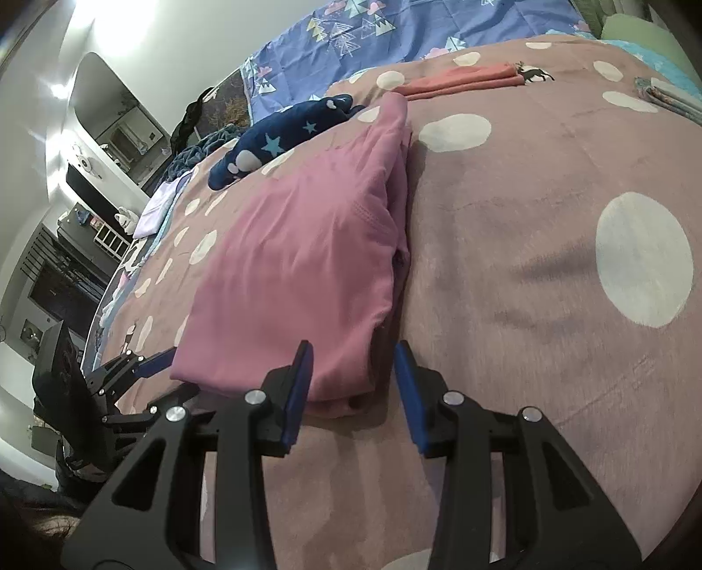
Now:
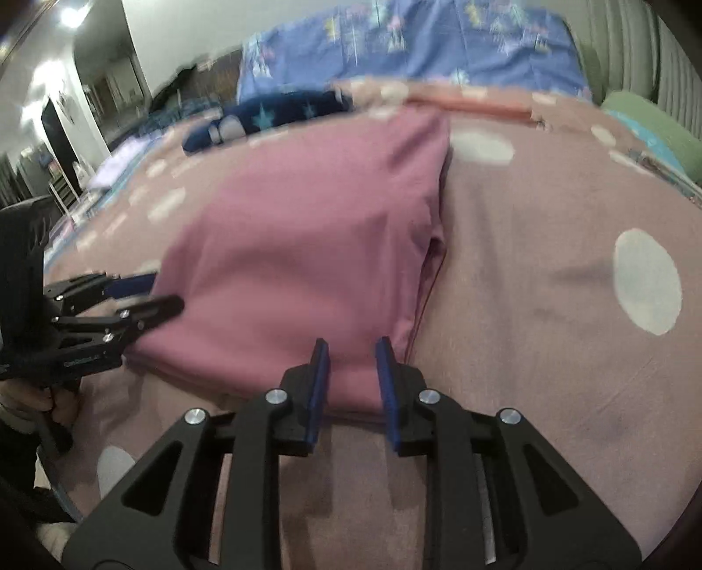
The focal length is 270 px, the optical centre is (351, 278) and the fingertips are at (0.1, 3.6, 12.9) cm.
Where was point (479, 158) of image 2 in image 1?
[451, 143]
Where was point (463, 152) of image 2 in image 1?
[434, 140]
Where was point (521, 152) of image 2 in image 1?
[499, 124]
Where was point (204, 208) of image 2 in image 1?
[226, 242]
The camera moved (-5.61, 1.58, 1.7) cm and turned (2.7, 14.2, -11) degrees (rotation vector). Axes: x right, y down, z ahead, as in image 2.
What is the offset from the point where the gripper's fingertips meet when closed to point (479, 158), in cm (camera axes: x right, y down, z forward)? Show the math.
Same point in image 1: (451, 143)
Lens distortion: significant, but it mostly cancels in the depth
Corrected for the turn = (451, 143) rotated by (-2.7, -14.2, 11) degrees = (399, 180)
Parallax in x = 399 − 479 = -80 px
Pixels from centre = 399 − 351 = 48 px
Depth = (focal length × move right − pixels from centre × move ahead) / parallax = (270 × (-5.61) − 48 × 1.7) / (-80) = (-1514.7 − 81.6) / (-80) = -1596.3 / (-80) = 20.0 cm
Right of the camera ≈ 11.2 cm
Down from the camera ≈ -10.5 cm
Offset = (right, down, depth) − fingertips = (11.2, -10.5, 20.0) − (0.1, 3.6, 12.9) = (11.1, -14.1, 7.1) cm
Would the fingertips close on that exact spot? no
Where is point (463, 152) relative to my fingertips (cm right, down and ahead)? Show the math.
Same point in image 1: (434, 140)
Lens distortion: significant, but it mostly cancels in the depth
Corrected for the turn = (434, 140) rotated by (-2.7, -14.2, 11) degrees = (386, 173)
Parallax in x = 386 − 463 = -77 px
Pixels from centre = 386 − 351 = 35 px
Depth = (focal length × move right − pixels from centre × move ahead) / parallax = (270 × (-5.61) − 35 × 1.7) / (-77) = (-1514.7 − 59.5) / (-77) = -1574.2 / (-77) = 20.4 cm
Right of the camera ≈ 9.8 cm
Down from the camera ≈ -11.0 cm
Offset = (right, down, depth) − fingertips = (9.8, -11.0, 20.4) − (0.1, 3.6, 12.9) = (9.7, -14.6, 7.5) cm
Would the fingertips close on that exact spot? no
